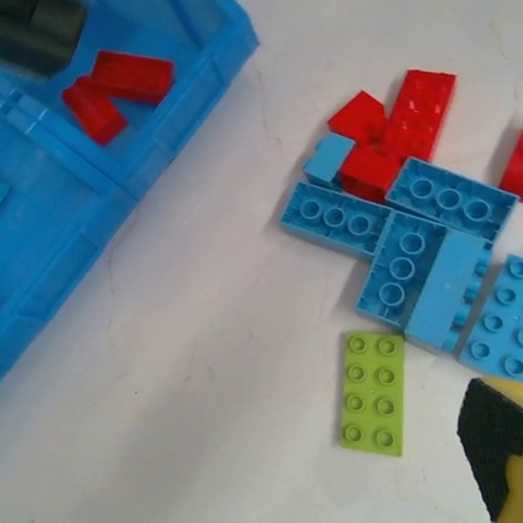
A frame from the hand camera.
[request] Does reaching the lime plate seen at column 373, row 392 mean moving the hand left or right?
[A] right
[B] left
[reply] A
[request] How far does the hand have to reach forward to get level with the lime plate?
[A] 20.4 centimeters
[B] 13.6 centimeters
[reply] B
